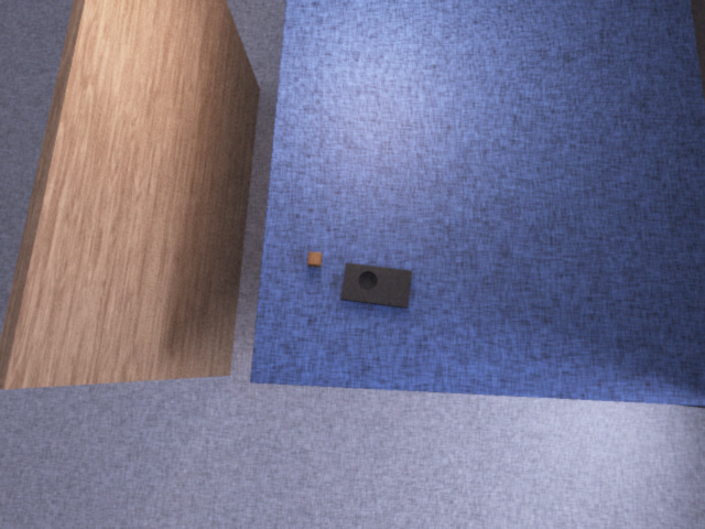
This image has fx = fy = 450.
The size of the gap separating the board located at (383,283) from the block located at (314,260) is 5.3 cm.
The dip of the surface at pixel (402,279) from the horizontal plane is 0°.
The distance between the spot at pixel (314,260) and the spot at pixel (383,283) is 15.7 cm.
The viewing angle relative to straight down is 13°.
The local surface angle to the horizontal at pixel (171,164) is 90°.
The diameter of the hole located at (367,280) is 4.0 cm.
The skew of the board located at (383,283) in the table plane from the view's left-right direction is 8°.
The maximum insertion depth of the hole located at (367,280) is 1.5 cm.
